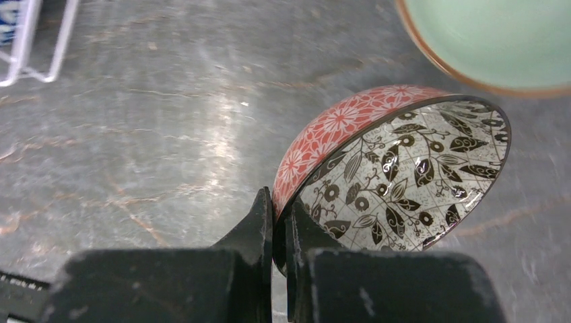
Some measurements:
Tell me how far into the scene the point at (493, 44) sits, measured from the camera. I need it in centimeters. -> The z-distance from the camera to the point at (493, 44) is 17.2cm.
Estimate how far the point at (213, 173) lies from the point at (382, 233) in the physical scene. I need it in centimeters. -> As the crow flies, the point at (382, 233) to the point at (213, 173) is 12.9cm.
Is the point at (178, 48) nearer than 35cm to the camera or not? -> Yes
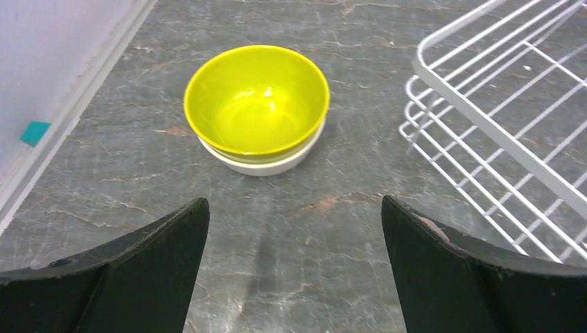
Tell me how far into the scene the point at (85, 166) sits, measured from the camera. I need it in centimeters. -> The z-distance from the camera to the point at (85, 166) is 28.5cm.
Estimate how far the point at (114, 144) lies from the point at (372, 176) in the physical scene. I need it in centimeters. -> As the crow flies, the point at (372, 176) to the point at (114, 144) is 25.4cm.
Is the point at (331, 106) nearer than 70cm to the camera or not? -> Yes
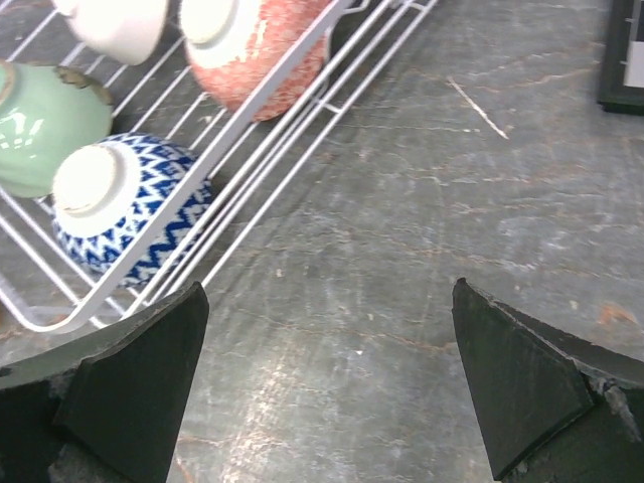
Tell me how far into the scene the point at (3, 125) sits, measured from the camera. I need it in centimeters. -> The z-distance from the camera to the point at (3, 125) is 31.8cm.
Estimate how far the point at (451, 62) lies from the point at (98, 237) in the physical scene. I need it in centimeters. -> As the crow flies, the point at (98, 237) to the point at (451, 62) is 28.4cm.
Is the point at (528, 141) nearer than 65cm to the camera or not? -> Yes
